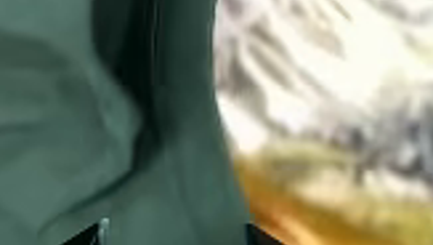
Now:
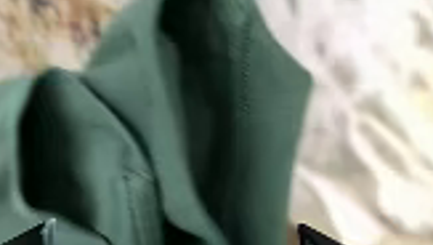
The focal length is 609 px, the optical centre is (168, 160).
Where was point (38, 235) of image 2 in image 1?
on the gripper
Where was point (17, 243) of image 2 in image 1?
on the gripper
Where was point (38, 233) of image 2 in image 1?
on the gripper
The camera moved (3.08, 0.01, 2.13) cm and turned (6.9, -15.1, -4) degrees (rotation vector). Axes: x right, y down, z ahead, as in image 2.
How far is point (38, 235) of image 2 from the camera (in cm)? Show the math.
In image 1: it moves with the camera, so can't triangulate
Depth by eye ≈ 18.6 cm
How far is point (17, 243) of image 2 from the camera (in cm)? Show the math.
In image 1: it moves with the camera, so can't triangulate
Depth by eye ≈ 17.7 cm
